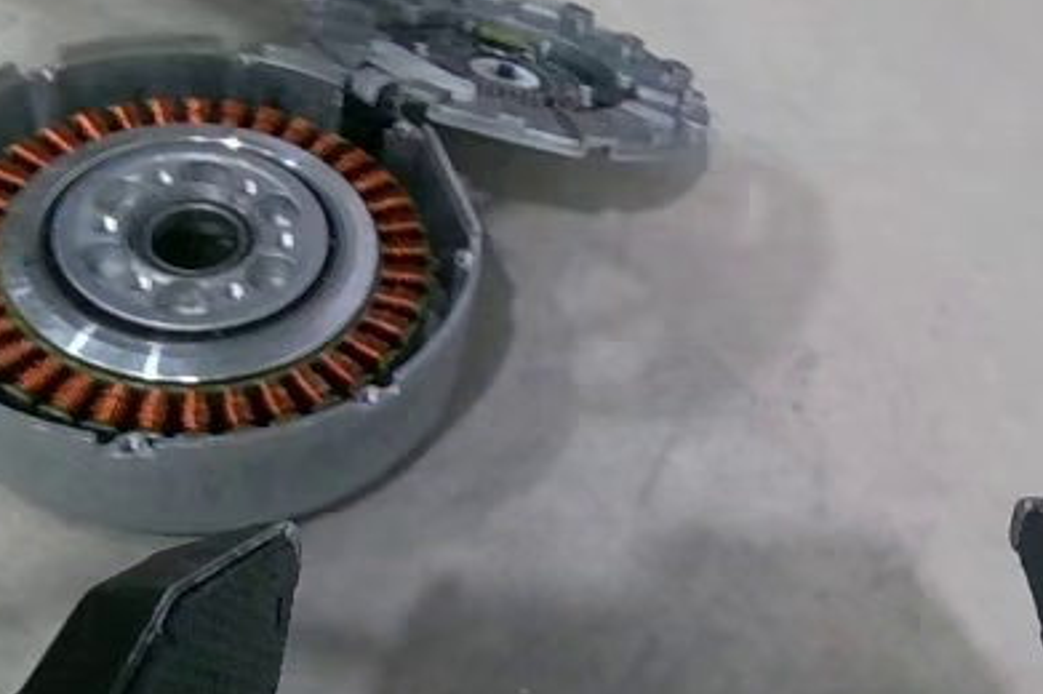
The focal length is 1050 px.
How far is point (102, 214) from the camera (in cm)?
17.3
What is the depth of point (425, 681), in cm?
16.3
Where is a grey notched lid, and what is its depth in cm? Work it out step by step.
Location: (505, 68)
Edges: (306, 5), (708, 123)
Span in pixels = sqrt((708 - 306)^2 + (123 - 5)^2) = 419 px
Real span ≈ 9.2 cm
Depth = focal length * real span / span in pixels = 1050 * 9.2 / 419 = 23.1 cm
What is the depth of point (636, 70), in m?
0.25
